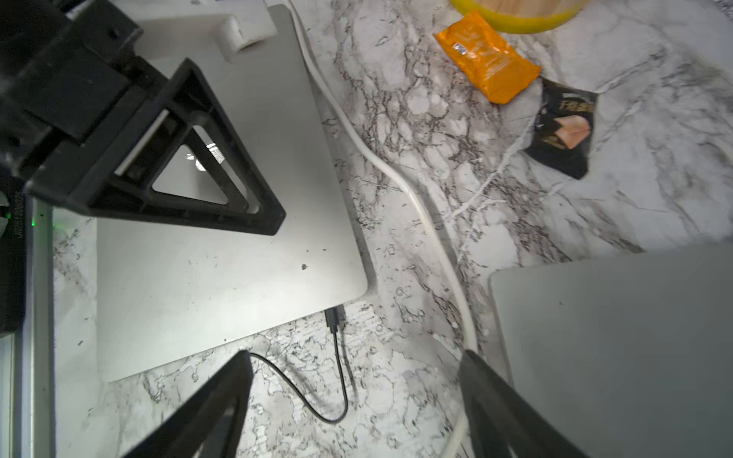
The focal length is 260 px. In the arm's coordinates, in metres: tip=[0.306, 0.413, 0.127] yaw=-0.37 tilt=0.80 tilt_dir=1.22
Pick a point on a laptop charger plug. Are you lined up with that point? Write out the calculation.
Laptop charger plug: at (334, 316)
Going straight down, the gripper lands at: (361, 341)
Offset right in the picture ≈ -0.020 m
Offset up in the picture ≈ 0.017 m
Picture right, in the arm's axes = (cos(yaw), sin(yaw)) = (cos(-0.37), sin(-0.37)) = (0.932, -0.362)
Picture up, in the arm's axes = (-sin(yaw), cos(yaw)) = (0.362, 0.932)
Move = offset right · picture right + offset up · picture up = -0.020 · (0.932, -0.362) + 0.017 · (0.362, 0.932) = (-0.012, 0.023) m
Goal = tip + move = (0.306, 0.413) + (-0.012, 0.023) = (0.294, 0.436) m
Length of the move = √((-0.012)² + 0.023²) = 0.026 m
Lined up (within 0.02 m)? 0.026 ≥ 0.02, so no
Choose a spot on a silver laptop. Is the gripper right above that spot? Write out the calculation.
Silver laptop: at (222, 286)
Going straight down, the gripper lands at: (361, 341)
Offset right in the picture ≈ -0.111 m
Offset up in the picture ≈ 0.037 m
Picture right, in the arm's axes = (cos(yaw), sin(yaw)) = (cos(-0.37), sin(-0.37)) = (0.932, -0.362)
Picture up, in the arm's axes = (-sin(yaw), cos(yaw)) = (0.362, 0.932)
Move = offset right · picture right + offset up · picture up = -0.111 · (0.932, -0.362) + 0.037 · (0.362, 0.932) = (-0.090, 0.075) m
Goal = tip + move = (0.306, 0.413) + (-0.090, 0.075) = (0.216, 0.488) m
Length of the move = √((-0.090)² + 0.075²) = 0.117 m
Lined up (within 0.02 m)? 0.117 ≥ 0.02, so no
